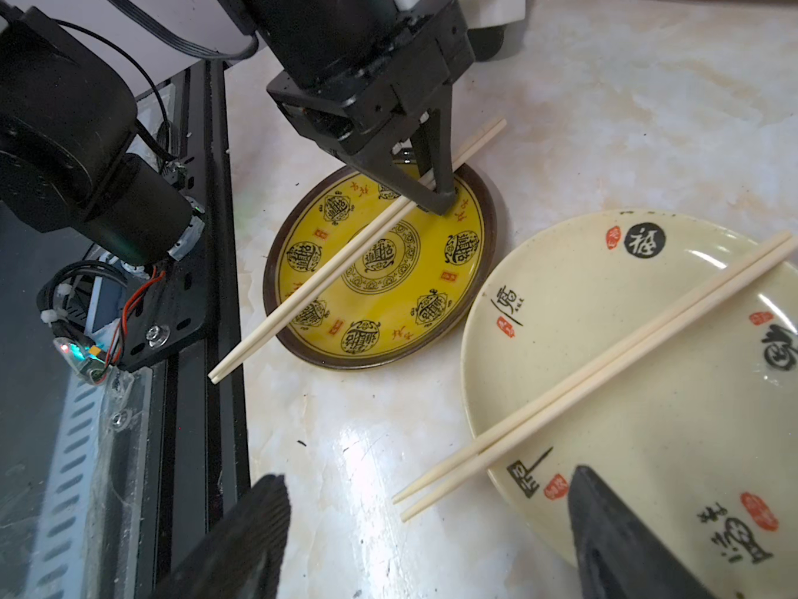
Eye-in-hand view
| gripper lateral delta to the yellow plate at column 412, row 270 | left 1.0 centimeters |
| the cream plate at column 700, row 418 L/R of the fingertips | right |
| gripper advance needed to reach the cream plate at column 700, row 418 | 5.8 centimeters |
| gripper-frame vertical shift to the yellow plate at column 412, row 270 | down 2.1 centimeters |
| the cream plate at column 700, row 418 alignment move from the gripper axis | right 11.2 centimeters, then down 3.6 centimeters |
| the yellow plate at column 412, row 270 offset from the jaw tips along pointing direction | 15.4 centimeters |
